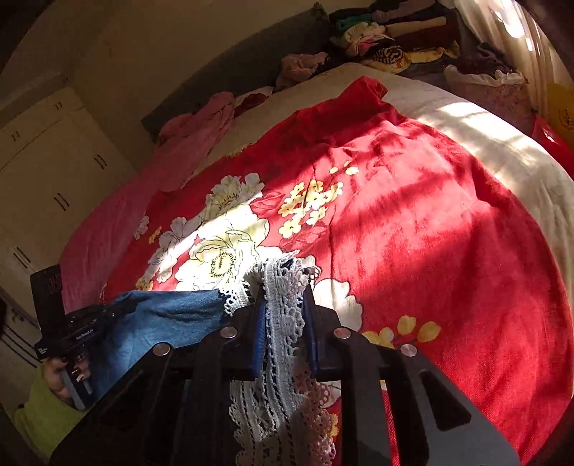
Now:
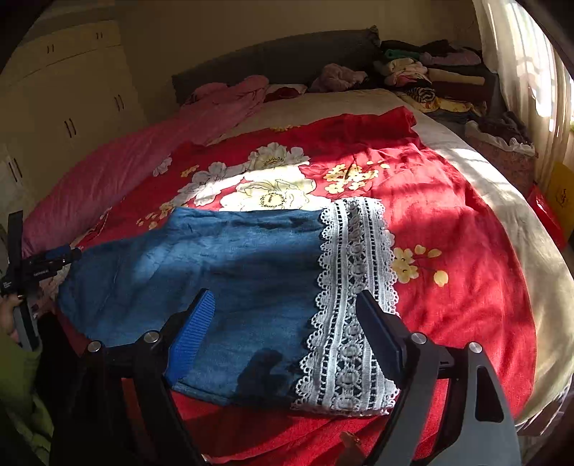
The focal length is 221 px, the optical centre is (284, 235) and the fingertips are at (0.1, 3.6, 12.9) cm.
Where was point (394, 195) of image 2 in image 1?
[364, 226]
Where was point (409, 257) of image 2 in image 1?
[388, 343]
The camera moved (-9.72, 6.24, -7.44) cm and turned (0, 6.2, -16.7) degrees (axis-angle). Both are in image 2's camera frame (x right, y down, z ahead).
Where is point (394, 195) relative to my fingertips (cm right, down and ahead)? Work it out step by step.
Match in image 1: (364, 226)
Lens distortion: too large to triangulate
Estimated depth ≈ 26.4 cm
Right of the camera ≈ 14.6 cm
Down from the camera ≈ -5.4 cm
Offset = (right, down, depth) - fingertips = (14.6, -5.4, 26.4) - (0.1, 3.6, 12.9) = (14.5, -9.0, 13.5) cm
Would closing now pinch that exact spot? no
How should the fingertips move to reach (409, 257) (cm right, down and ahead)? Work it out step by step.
Match in image 1: (388, 343)
Lens distortion: too large to triangulate
Estimated depth ≈ 19.9 cm
Right of the camera ≈ 12.7 cm
Down from the camera ≈ 2.2 cm
Offset = (right, down, depth) - fingertips = (12.7, 2.2, 19.9) - (0.1, 3.6, 12.9) = (12.6, -1.4, 7.0) cm
Would closing now pinch that exact spot? no
